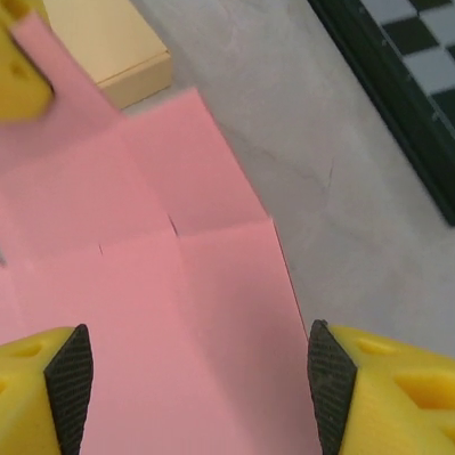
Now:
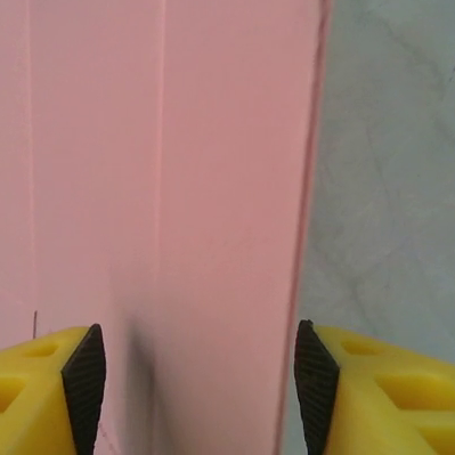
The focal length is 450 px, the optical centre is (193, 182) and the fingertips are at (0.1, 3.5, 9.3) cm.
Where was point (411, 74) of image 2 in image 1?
[298, 188]
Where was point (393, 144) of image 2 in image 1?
[299, 245]
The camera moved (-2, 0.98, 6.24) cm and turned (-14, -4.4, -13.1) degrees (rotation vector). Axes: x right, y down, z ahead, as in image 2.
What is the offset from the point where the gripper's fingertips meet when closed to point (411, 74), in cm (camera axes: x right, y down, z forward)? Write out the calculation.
Same point in image 1: (298, 188)
Lens distortion: small
Without the rotation = (298, 188) rotated by (14, 4.4, 13.1) degrees = (346, 105)
Shift in x = 346 - 411 = -65 px
Pixels from centre = 346 - 193 = 153 px
Depth = (focal length * move right - pixels from centre * move ahead) / shift = (450 * (-2) - 153 * 6.24) / (-65) = (-900 - 954.72) / (-65) = -1854.72 / (-65) = 28.5 cm
Right of the camera = (x - centre x) * depth / focal length = (411 - 193) * 28.5 / 450 = 13.8 cm
Down from the camera = (y - centre y) * depth / focal length = (74 - 182) * 28.5 / 450 = -6.8 cm
From the fingertips = (right, down, depth) - fingertips = (13.8, -6.8, 28.5) - (0.1, 3.5, 9.3) = (13.7, -10.3, 19.2) cm
If I closed now, would that point be between the fingertips? no
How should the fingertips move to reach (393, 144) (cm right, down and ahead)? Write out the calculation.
Same point in image 1: (299, 245)
Lens distortion: small
Without the rotation = (299, 245) rotated by (14, 4.4, 13.1) degrees = (330, 162)
Shift in x = 330 - 393 = -63 px
Pixels from centre = 330 - 193 = 137 px
Depth = (focal length * move right - pixels from centre * move ahead) / shift = (450 * (-2) - 137 * 6.24) / (-63) = (-900 - 854.88) / (-63) = -1754.88 / (-63) = 27.9 cm
Right of the camera ≈ 12.6 cm
Down from the camera ≈ -2.4 cm
From the fingertips = (right, down, depth) - fingertips = (12.6, -2.4, 27.9) - (0.1, 3.5, 9.3) = (12.5, -5.9, 18.6) cm
If I closed now, would that point be between the fingertips? no
